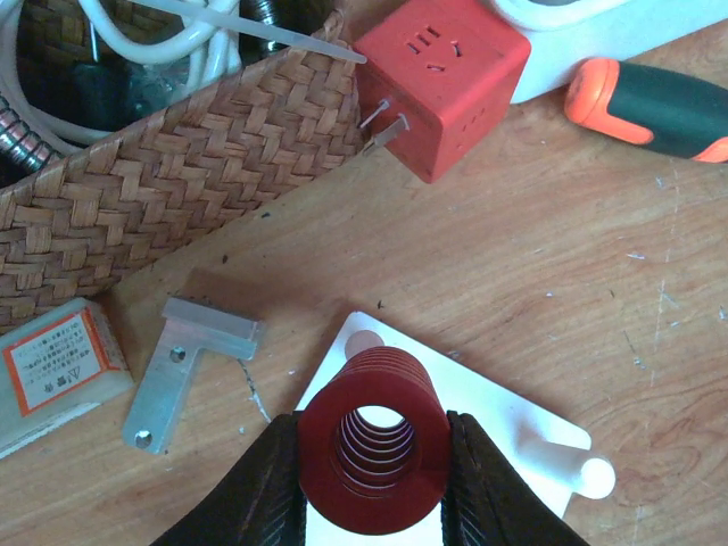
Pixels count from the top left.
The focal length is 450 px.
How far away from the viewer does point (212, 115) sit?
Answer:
16.2 centimeters
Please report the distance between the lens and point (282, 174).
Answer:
21.0 centimeters
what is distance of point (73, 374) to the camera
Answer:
20.0 centimeters
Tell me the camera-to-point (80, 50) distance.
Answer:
19.9 centimeters
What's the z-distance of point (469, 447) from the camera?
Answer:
7.3 centimeters
